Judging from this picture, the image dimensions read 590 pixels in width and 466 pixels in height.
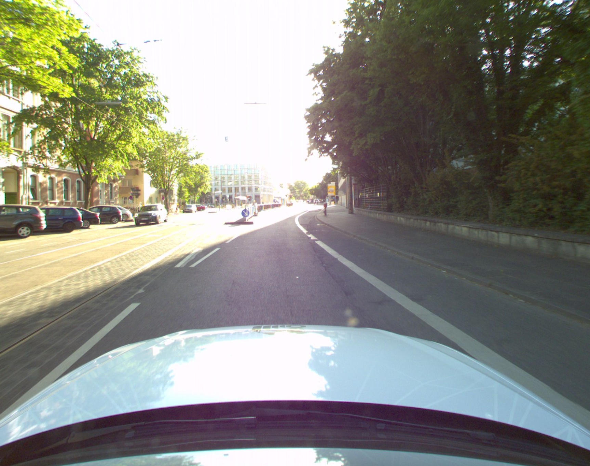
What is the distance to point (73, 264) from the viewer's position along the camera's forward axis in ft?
27.7

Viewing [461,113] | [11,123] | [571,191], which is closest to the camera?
[571,191]

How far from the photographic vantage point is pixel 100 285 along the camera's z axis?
20.3 ft

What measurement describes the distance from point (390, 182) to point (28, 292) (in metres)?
21.5

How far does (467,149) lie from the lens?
11342 millimetres

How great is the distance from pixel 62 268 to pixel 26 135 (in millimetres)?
23743

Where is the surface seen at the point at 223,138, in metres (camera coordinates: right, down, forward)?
(-4.61, -6.00, 20.41)

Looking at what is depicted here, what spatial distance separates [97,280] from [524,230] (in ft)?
33.7

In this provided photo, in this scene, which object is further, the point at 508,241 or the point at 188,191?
the point at 188,191

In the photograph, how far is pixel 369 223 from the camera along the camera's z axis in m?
20.0

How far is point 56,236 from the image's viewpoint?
1791 cm

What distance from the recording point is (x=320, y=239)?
14.0m

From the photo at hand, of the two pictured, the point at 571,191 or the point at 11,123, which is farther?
the point at 11,123

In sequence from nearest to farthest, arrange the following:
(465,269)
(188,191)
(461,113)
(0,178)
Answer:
1. (465,269)
2. (461,113)
3. (0,178)
4. (188,191)

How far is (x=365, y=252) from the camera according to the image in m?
10.2

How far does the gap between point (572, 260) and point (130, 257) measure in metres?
10.9

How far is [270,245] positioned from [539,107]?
1012cm

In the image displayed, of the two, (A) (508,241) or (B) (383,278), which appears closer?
(B) (383,278)

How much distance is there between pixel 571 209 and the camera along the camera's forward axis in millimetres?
8508

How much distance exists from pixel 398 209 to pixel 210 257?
50.6ft

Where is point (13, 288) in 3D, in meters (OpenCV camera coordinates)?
(-5.35, 1.03, 6.07)

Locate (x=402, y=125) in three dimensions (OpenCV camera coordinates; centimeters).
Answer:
(534, -539, 1653)

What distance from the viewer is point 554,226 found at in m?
8.95
